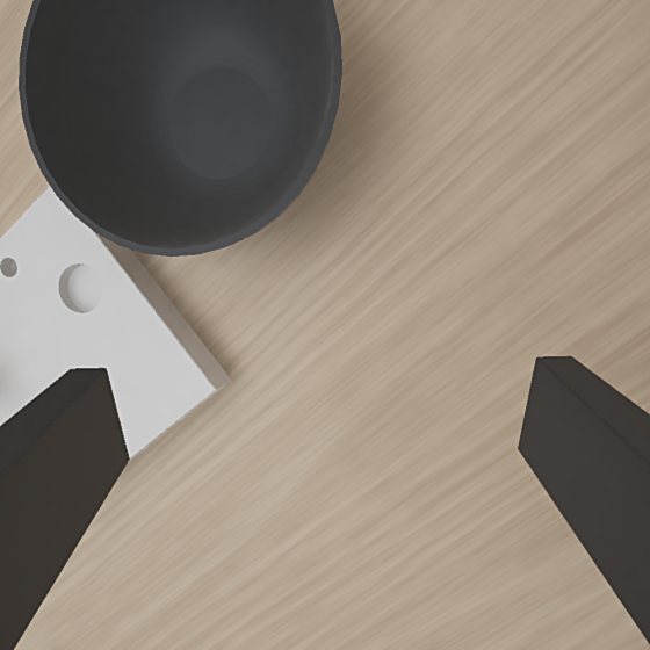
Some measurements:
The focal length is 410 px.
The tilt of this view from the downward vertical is 11°.
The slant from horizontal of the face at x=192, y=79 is 3°.
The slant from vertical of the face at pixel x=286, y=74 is 52°.
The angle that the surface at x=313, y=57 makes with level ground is 57°.
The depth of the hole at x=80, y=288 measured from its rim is 0.6 cm.
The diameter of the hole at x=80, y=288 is 2.4 cm.
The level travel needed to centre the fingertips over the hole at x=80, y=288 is 13.7 cm.
